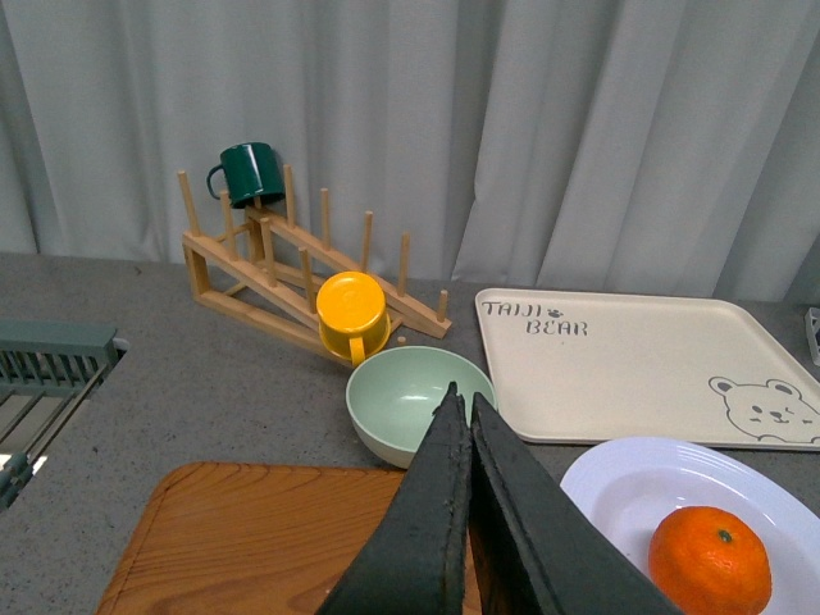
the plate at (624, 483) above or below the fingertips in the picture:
Below.
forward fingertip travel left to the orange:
13.0 cm.
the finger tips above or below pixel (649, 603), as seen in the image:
Above.
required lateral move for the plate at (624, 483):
Right.
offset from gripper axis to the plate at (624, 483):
17.4 cm right, then 27.6 cm down.
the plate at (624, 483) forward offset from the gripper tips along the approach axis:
22.6 cm.
